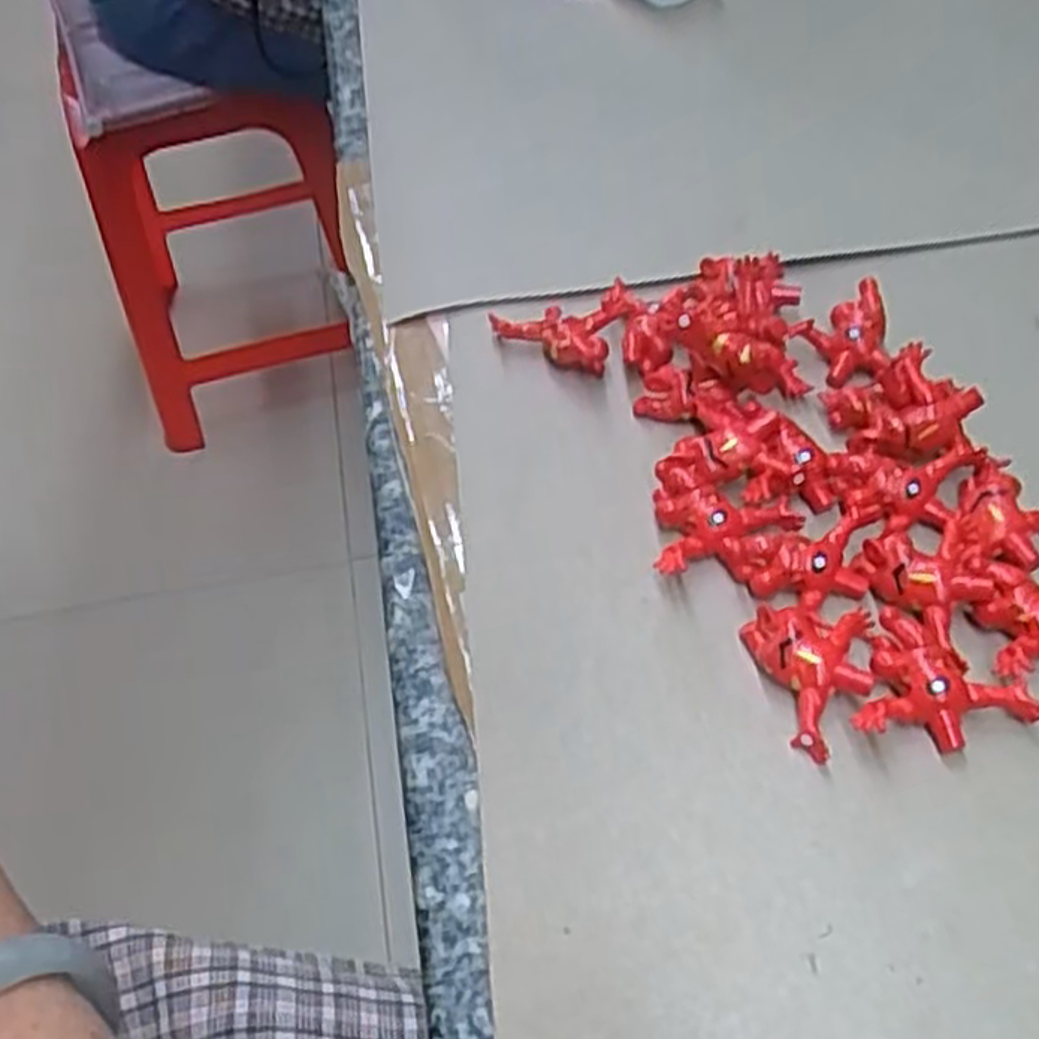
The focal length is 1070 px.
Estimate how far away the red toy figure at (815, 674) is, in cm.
30.8
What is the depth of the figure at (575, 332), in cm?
39.1
